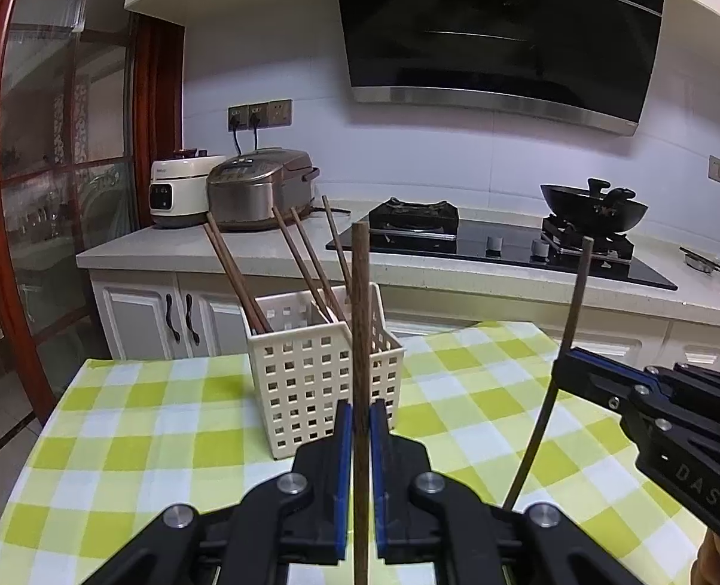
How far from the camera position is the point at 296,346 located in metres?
0.30

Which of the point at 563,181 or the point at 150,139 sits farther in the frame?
the point at 150,139

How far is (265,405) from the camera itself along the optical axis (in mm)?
314

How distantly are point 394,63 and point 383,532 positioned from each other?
1.11 metres

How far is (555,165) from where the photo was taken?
3.405ft

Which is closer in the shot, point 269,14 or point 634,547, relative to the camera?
point 634,547

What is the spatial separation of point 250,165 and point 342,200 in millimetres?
415

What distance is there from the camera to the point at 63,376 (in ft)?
3.08

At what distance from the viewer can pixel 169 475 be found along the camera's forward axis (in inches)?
12.10

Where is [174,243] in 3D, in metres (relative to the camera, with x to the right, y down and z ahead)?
(-0.484, -0.135, 0.874)

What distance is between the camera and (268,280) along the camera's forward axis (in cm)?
74.7

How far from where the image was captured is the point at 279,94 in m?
1.16

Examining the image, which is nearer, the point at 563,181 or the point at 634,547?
the point at 634,547

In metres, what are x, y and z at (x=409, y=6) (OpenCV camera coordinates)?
(0.128, -0.768, 0.762)

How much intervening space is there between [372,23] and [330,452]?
107.6 cm

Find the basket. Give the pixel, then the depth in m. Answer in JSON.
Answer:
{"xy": [325, 383], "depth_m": 0.330}

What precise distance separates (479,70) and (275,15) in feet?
2.50

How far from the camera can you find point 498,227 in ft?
3.34
